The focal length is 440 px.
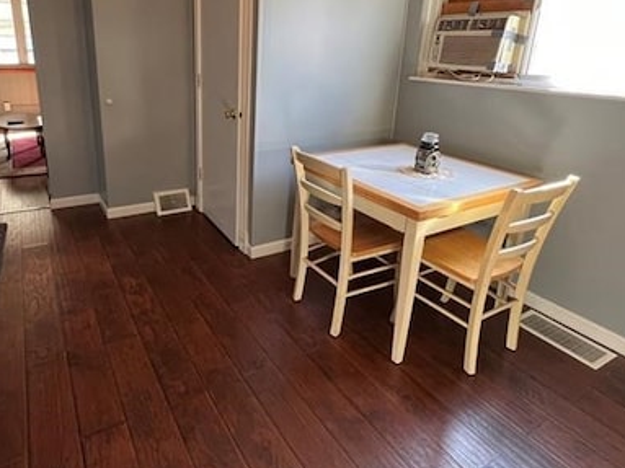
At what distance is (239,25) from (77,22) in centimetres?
144

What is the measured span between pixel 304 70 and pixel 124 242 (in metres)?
1.67

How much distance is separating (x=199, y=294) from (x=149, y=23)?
1969 millimetres

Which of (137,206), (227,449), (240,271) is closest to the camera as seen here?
(227,449)

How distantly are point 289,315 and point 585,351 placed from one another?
4.54ft

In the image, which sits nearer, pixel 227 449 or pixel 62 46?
pixel 227 449

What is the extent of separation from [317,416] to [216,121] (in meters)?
2.00

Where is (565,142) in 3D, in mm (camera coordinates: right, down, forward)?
(1215, -469, 2276)

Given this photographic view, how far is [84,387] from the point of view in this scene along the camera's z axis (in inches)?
69.6

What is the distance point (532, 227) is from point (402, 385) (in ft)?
2.74

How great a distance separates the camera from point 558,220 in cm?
241

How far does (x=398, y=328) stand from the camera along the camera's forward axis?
6.74ft

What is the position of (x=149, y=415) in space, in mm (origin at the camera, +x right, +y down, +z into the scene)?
(-634, 677, 1695)

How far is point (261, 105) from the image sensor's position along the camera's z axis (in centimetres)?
247

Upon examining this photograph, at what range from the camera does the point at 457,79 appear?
2657mm

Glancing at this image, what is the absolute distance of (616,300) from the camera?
2.30 m

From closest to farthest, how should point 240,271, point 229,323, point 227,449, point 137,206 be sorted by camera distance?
point 227,449 → point 229,323 → point 240,271 → point 137,206

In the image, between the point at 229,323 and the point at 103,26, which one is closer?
the point at 229,323

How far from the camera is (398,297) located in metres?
2.02

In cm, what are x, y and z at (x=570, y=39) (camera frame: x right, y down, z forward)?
(128, -100, 228)

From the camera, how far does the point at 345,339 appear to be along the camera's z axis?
2228mm

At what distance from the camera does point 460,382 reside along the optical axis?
2.05 m

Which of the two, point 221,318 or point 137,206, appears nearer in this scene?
point 221,318
